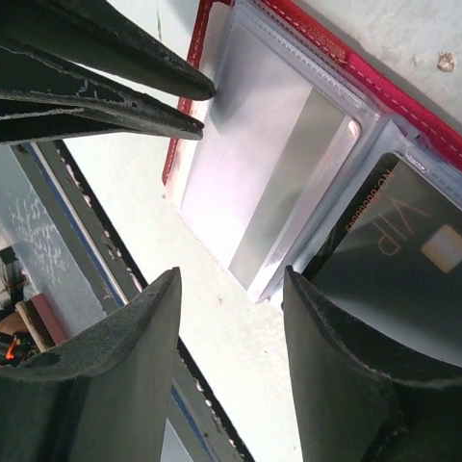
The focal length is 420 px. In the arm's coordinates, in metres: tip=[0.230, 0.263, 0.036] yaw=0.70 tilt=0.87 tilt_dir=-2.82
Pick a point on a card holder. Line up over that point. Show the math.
Card holder: pixel (329, 183)
Spot straight below the gripper: (258, 261)
Offset right in the image ≈ 0.023 m
Offset up in the image ≈ 0.042 m
Image right, in the arm's axes = (cos(yaw), sin(yaw)) = (cos(0.70), sin(0.70)) = (0.765, 0.644)
Image up, in the arm's axes = (-sin(yaw), cos(yaw)) = (-0.644, 0.765)
Move = offset right × image right + offset up × image up = 0.023 × (0.765, 0.644) + 0.042 × (-0.644, 0.765) = (-0.009, 0.047) m
Target = tip + move = (0.230, 0.263) + (-0.009, 0.047) = (0.221, 0.310) m
Length of the move = √((-0.009)² + 0.047²) = 0.048 m
Lined up already (within 0.02 m)? 0.048 ≥ 0.02, so no
